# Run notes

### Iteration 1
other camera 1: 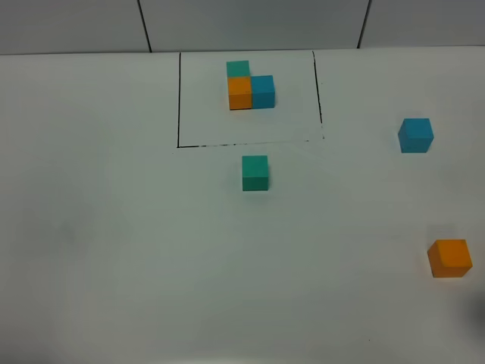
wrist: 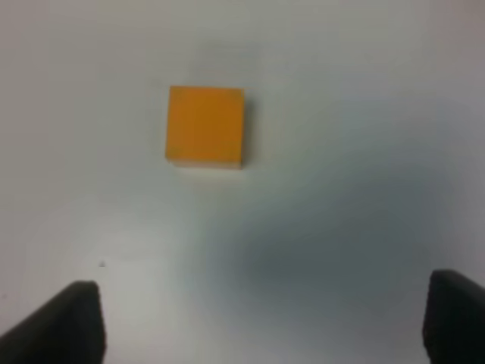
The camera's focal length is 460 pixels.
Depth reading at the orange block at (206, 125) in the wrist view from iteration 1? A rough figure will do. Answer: approx. 25 centimetres
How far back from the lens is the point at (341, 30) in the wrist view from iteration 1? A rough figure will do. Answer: approx. 31 centimetres

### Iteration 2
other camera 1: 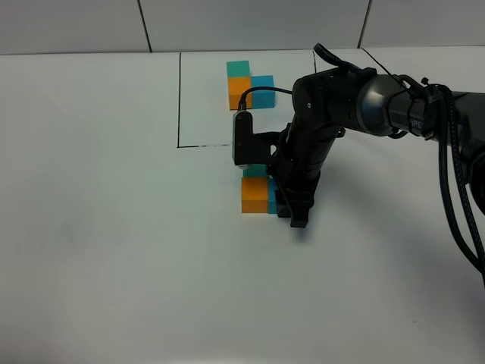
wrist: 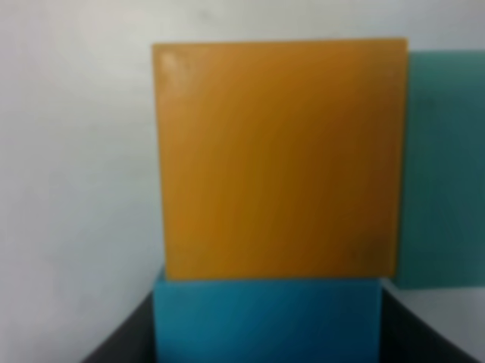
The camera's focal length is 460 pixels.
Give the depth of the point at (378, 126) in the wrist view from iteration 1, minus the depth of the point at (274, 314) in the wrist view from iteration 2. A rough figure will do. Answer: 20 centimetres
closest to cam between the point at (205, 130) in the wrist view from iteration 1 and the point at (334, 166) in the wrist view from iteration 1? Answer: the point at (205, 130) in the wrist view from iteration 1
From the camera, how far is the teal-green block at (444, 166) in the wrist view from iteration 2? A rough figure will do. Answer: approx. 9 centimetres
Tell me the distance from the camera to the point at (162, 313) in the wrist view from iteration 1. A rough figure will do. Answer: approx. 28 centimetres
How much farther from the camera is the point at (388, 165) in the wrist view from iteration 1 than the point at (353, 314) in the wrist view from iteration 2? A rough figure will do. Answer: 20 centimetres
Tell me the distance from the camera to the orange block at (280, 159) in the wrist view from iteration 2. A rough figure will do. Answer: approx. 9 centimetres
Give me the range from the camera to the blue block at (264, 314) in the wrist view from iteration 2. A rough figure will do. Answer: approx. 9 centimetres
